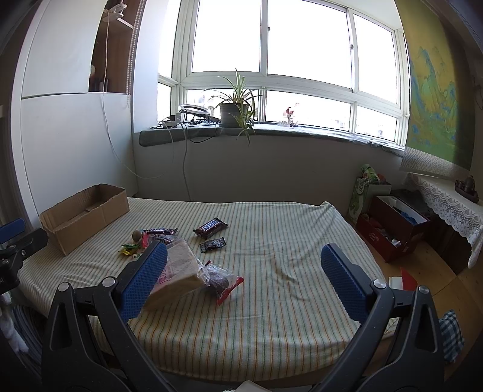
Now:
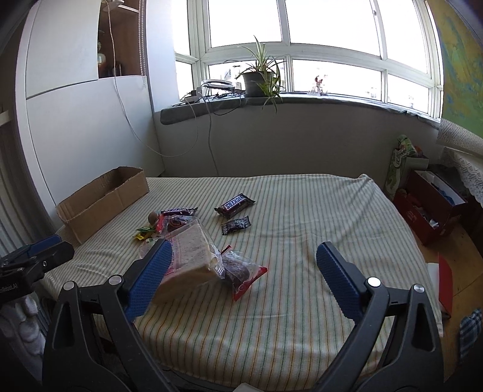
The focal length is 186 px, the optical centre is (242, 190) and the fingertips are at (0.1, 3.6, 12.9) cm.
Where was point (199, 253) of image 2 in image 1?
[188, 265]
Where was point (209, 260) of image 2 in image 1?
[197, 270]
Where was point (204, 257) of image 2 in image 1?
[192, 268]
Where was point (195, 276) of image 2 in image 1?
[185, 284]
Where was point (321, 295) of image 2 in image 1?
[290, 300]
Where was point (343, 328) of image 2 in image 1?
[311, 325]
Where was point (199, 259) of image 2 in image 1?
[188, 270]
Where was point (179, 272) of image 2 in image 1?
[171, 280]
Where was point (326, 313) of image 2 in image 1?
[295, 313]
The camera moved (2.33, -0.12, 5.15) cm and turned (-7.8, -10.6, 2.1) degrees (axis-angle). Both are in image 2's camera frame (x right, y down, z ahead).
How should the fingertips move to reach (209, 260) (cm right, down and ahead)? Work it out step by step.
In image 1: (197, 270)
Lens distortion: too large to triangulate
Estimated depth ~ 18.9 cm
Right of the camera ~ -3.6 cm
Down from the camera ~ 7.6 cm
Offset = (right, down, depth) - fingertips = (-3.6, 7.6, 18.9) - (0.1, 3.6, 12.9) = (-3.7, 4.0, 6.0) cm
Between the fingers? no
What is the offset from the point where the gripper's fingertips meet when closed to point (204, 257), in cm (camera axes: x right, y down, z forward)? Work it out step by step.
In image 1: (192, 268)
Lens distortion: too large to triangulate
Estimated depth ~ 19.2 cm
Right of the camera ~ -4.2 cm
Down from the camera ~ 7.4 cm
Offset = (right, down, depth) - fingertips = (-4.2, 7.4, 19.2) - (0.1, 3.6, 12.9) = (-4.3, 3.8, 6.3) cm
Between the fingers? no
